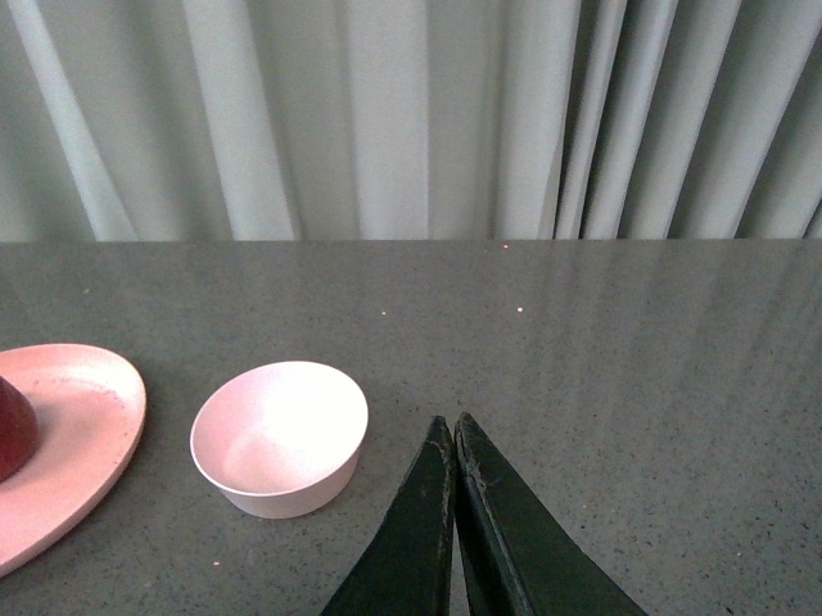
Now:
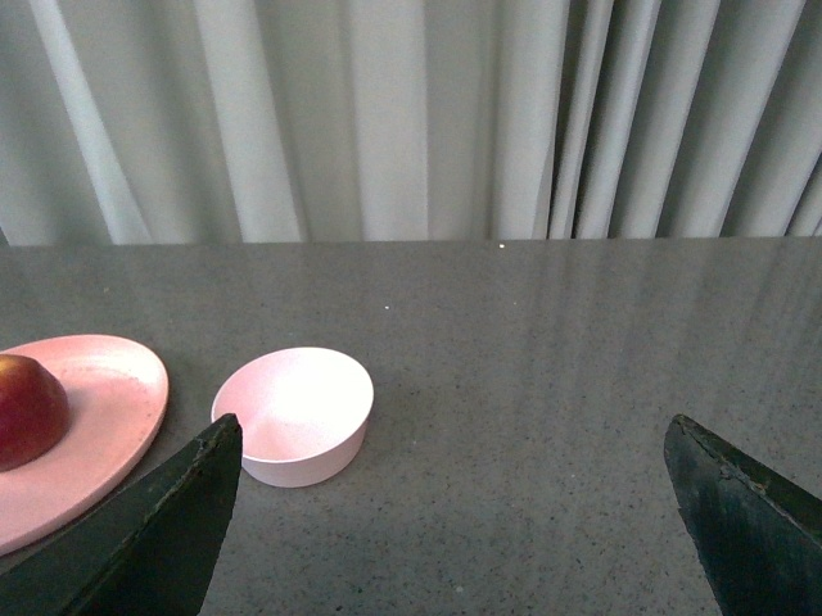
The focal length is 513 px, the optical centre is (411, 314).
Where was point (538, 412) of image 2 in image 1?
[546, 433]
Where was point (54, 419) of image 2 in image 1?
[18, 440]
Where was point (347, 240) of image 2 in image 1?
[343, 238]
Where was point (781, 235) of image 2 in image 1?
[800, 237]
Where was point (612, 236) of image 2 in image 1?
[621, 236]
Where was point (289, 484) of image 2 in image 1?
[275, 515]
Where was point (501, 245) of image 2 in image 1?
[505, 246]
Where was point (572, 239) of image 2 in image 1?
[580, 239]
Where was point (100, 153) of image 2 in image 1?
[81, 145]
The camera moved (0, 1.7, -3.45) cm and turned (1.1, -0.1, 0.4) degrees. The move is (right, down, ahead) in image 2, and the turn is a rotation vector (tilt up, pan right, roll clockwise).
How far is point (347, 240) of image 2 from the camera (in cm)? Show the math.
Match in image 1: (343, 238)
Lens distortion: small
Without the rotation = (343, 238) rotated by (-1.1, 0.1, -0.4) degrees = (344, 249)
Shift in y = 249 - 240 = 9 px, too small to triangulate
Depth ≈ 76.0 cm
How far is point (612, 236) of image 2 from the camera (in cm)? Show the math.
Match in image 1: (621, 236)
Lens distortion: small
Without the rotation = (621, 236) rotated by (-1.1, 0.1, -0.4) degrees = (621, 245)
Shift in x = 621 - 612 = 9 px, too small to triangulate
Depth ≈ 73.3 cm
